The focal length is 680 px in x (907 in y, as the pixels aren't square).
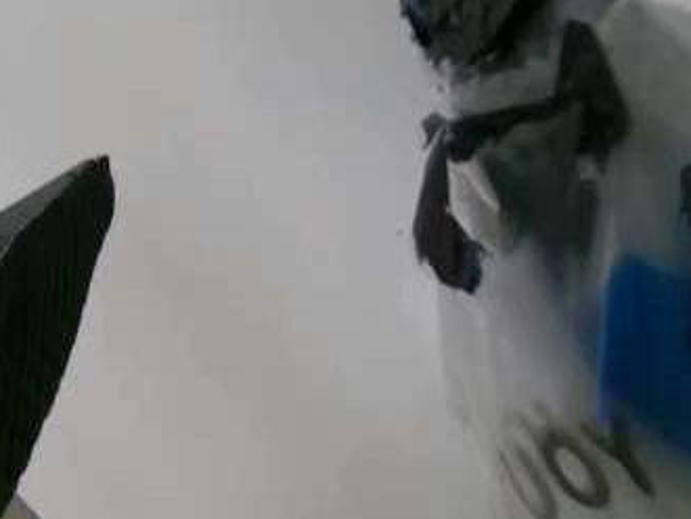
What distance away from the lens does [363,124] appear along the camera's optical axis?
1.034 ft

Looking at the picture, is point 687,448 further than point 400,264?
No

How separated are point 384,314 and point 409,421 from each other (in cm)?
6.3

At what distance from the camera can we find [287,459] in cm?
49.3

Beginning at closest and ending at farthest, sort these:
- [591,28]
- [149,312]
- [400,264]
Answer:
1. [591,28]
2. [400,264]
3. [149,312]

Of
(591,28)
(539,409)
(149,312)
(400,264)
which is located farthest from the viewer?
(149,312)

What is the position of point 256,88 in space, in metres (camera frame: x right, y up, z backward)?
(-0.044, 0.064, -0.333)

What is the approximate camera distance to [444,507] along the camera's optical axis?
1.426ft

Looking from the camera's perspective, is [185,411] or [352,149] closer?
[352,149]

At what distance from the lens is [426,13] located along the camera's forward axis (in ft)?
0.776

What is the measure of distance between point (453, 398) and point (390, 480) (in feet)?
0.333

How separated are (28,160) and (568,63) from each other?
14.77 inches

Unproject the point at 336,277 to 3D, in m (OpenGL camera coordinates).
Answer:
(-0.005, -0.007, -0.376)

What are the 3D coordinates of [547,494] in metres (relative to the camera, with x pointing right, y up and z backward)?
(0.082, -0.071, -0.286)

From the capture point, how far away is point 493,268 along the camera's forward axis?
0.255m

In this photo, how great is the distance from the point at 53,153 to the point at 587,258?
1.132 ft

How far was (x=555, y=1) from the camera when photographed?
0.218 m

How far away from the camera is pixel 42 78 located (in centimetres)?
40.5

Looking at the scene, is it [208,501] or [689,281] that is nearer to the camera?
[689,281]

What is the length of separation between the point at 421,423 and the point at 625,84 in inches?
8.80

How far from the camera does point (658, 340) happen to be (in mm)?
242

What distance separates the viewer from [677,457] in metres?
0.258

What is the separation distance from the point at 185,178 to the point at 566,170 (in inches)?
9.22
